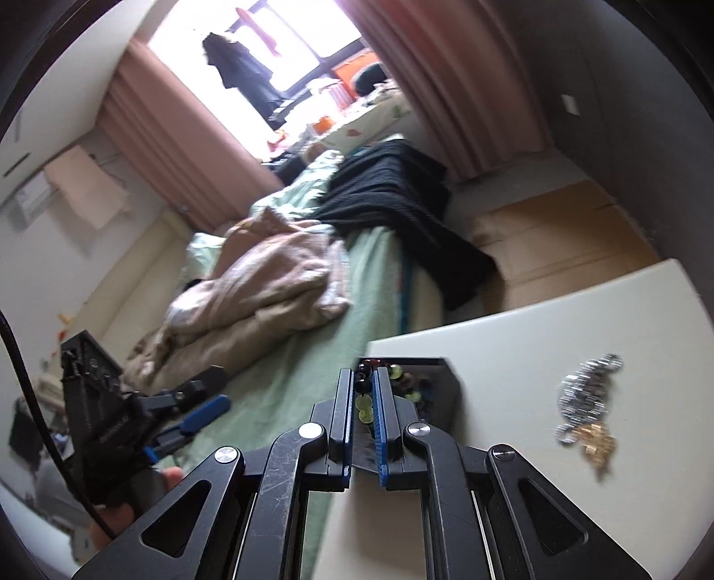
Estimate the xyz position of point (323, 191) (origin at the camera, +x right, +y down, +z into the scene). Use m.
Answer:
(-0.151, -0.474, 1.050)

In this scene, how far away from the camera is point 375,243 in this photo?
59.1 centimetres

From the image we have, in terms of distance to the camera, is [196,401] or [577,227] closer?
[196,401]

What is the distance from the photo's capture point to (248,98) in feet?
4.966

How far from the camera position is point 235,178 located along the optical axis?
1618mm

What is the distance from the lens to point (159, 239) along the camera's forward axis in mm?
1811

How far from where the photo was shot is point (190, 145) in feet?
4.643

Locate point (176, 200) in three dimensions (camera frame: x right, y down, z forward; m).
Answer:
(-1.531, -0.883, 1.789)

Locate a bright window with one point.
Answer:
(286, 45)

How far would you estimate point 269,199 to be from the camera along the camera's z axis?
3.969 ft

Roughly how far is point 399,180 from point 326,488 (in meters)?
0.874

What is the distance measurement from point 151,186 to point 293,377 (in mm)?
2373

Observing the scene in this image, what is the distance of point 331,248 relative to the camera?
0.606 m

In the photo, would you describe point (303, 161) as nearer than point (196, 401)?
No

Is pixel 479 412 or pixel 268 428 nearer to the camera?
pixel 479 412

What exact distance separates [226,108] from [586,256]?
2286 mm

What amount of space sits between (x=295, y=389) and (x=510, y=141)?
5.049ft

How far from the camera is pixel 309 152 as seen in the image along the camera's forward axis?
151.9 cm
